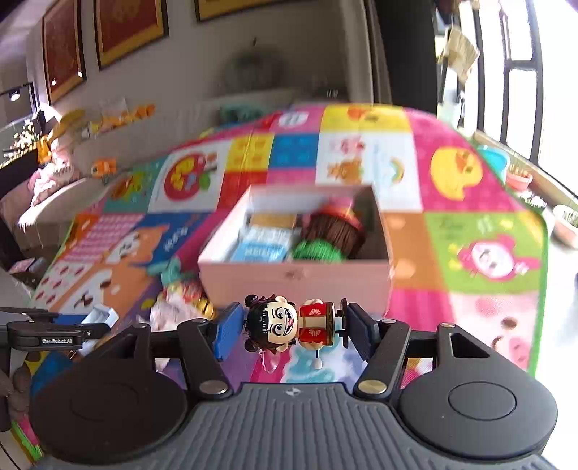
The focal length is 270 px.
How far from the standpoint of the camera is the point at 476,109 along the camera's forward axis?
265.1 cm

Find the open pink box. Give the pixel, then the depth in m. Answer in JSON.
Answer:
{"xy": [294, 277], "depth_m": 0.255}

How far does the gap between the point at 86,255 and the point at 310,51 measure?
4.225 feet

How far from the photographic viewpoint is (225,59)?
46.55 inches

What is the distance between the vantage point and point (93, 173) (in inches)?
52.54

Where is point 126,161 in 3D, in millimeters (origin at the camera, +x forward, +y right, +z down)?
(1398, -1038, -511)

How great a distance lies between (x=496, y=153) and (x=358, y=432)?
1327mm

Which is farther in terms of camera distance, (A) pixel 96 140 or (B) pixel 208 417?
(A) pixel 96 140

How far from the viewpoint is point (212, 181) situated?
556 mm

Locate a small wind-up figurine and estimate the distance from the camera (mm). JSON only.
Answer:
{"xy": [289, 324], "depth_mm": 124}

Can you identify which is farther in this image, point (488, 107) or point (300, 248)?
point (488, 107)

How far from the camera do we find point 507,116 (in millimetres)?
2003

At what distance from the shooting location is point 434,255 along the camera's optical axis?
0.338 metres

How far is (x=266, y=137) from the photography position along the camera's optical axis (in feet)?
1.851

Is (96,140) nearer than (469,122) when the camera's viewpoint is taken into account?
Yes

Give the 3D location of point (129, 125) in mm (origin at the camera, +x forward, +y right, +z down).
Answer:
(1304, -991, -713)

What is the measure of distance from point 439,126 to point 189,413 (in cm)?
63.9

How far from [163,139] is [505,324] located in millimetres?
1566

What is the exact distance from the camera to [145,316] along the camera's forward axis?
29.8 cm
